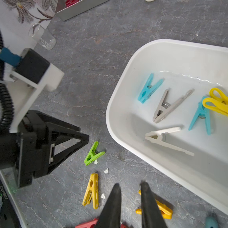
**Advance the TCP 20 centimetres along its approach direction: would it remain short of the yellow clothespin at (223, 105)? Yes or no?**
no

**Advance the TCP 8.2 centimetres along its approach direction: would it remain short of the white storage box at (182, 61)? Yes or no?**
yes

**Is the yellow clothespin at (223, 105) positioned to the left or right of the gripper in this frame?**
right

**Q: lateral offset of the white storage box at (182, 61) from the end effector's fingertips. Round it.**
right by 9 centimetres

